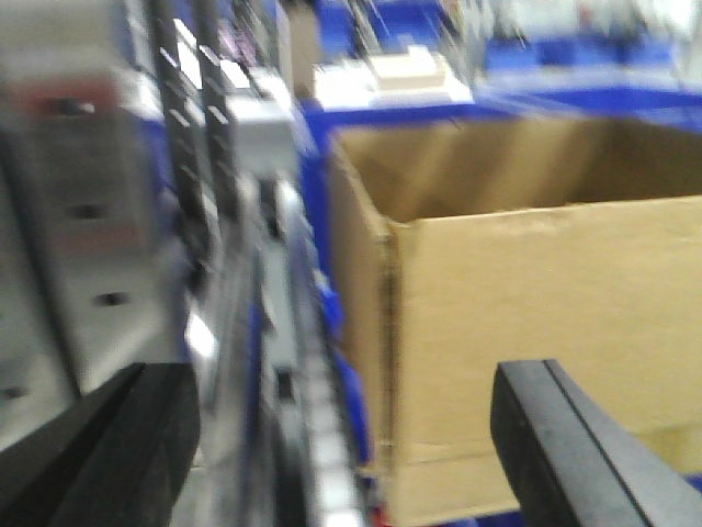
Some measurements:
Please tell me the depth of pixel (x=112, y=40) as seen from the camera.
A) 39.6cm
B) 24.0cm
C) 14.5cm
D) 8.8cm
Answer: B
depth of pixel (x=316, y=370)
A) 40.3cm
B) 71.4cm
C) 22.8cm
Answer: A
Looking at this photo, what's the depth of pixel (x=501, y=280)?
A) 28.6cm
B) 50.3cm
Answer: A
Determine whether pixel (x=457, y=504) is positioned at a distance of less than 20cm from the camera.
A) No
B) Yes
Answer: A
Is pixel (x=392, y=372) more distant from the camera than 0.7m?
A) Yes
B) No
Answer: B
